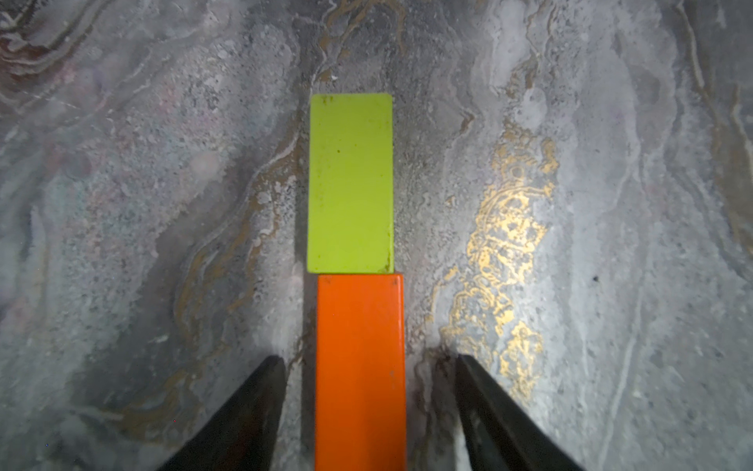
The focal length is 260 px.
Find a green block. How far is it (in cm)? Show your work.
Position in the image: (354, 130)
Edges: (309, 183), (392, 183)
Size in the image = 392 - 309 = 83 px
Physical size: about 2.8 cm
Depth = focal length * physical size / size in the image = 260 * 2.8 / 83 = 8.8 cm
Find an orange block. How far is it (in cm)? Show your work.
Position in the image: (359, 419)
Edges: (316, 372), (404, 372)
Size in the image = 404 - 316 = 88 px
Physical size: about 2.7 cm
Depth = focal length * physical size / size in the image = 260 * 2.7 / 88 = 8.0 cm
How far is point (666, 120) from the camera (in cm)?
10.2
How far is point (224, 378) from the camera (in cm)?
9.6
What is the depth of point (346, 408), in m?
0.081
